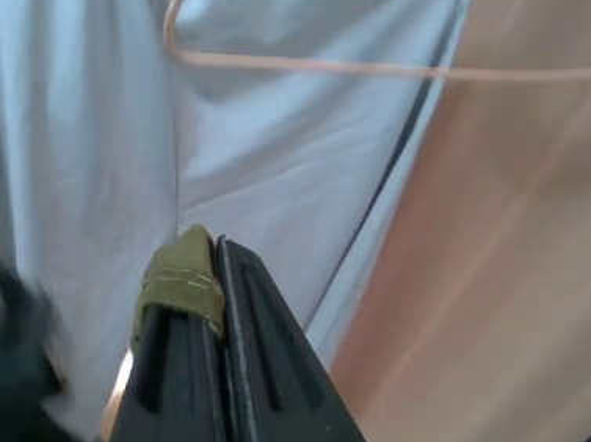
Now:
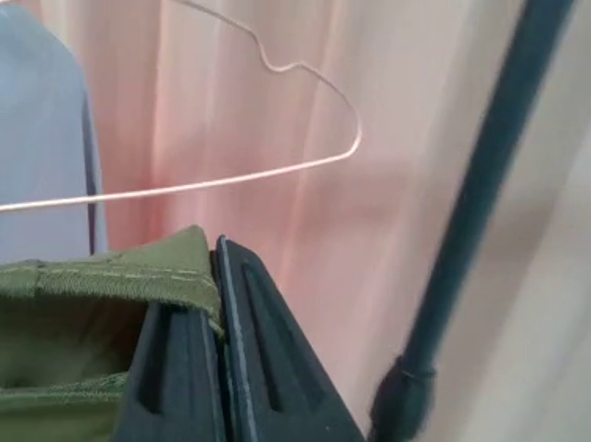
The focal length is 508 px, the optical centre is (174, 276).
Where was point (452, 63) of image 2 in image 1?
out of view
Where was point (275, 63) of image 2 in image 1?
out of view
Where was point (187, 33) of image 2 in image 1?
out of view
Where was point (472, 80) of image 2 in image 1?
out of view
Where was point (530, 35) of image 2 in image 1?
out of view
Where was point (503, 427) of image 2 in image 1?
out of view
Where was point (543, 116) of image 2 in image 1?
out of view
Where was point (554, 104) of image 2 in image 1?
out of view
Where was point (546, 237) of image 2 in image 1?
out of view
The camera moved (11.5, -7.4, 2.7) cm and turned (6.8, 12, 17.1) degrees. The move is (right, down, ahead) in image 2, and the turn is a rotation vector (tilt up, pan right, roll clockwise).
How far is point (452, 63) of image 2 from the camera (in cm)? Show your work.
Match in image 1: out of view, so can't triangulate
Estimated depth ~ 50.6 cm
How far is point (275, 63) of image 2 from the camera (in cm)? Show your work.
Match in image 1: out of view, so can't triangulate
Estimated depth ~ 55.5 cm
